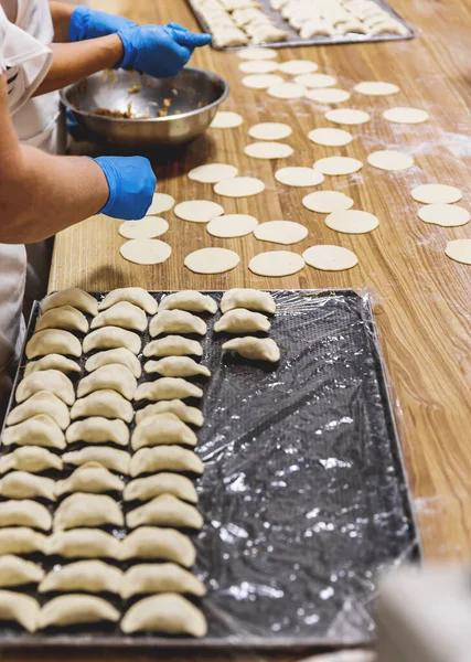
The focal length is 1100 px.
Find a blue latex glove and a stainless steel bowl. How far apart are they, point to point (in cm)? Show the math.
Blue latex glove: pixel (159, 47), depth ≈ 196.5 cm
Stainless steel bowl: pixel (145, 106), depth ≈ 213.5 cm
Gap in the image plane ≈ 8.0 cm
Depth gap = 213.5 - 196.5 = 17.0 cm
Straight-line distance = √(gap in the image plane² + depth gap²) = √(8.0² + 17.0²) = 18.8 cm
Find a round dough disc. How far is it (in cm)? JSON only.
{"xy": [276, 263], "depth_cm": 175.1}
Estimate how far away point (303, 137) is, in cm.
211.8
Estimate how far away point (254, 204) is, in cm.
190.3
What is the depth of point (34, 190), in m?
1.47
